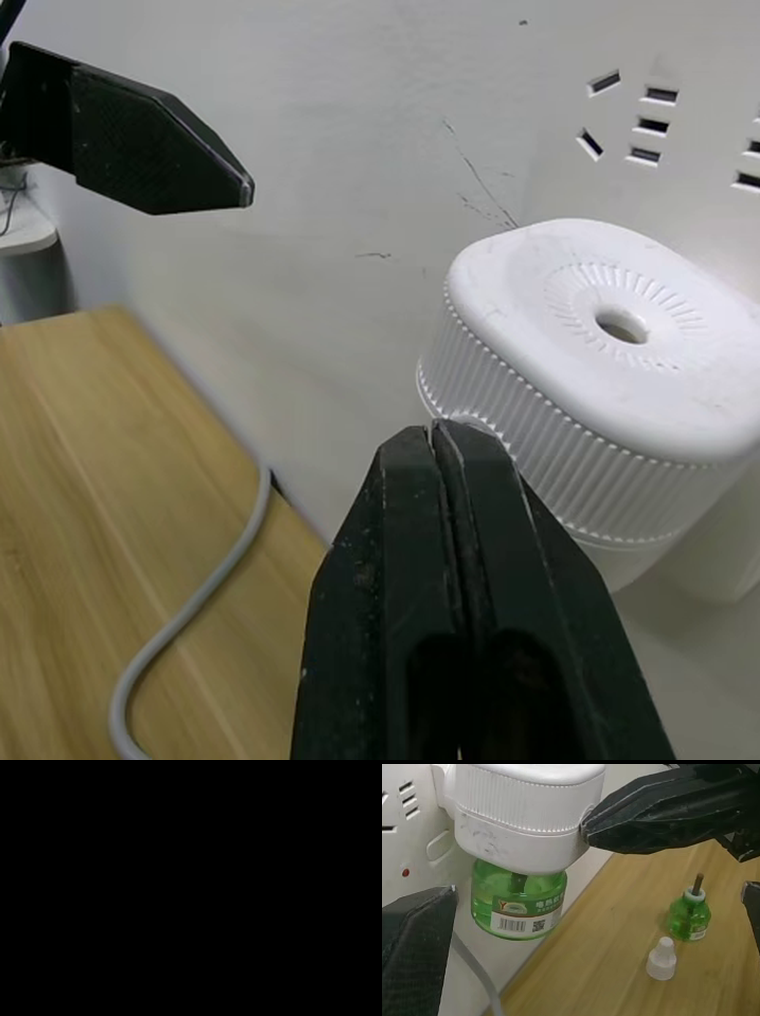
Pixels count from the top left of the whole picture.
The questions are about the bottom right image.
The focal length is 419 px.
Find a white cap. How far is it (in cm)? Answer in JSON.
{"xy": [659, 960], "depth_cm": 37.3}
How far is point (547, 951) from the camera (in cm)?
40.4
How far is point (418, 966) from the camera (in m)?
0.076
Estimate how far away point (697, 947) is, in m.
0.409
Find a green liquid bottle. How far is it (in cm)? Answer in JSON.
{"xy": [518, 905], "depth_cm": 17.4}
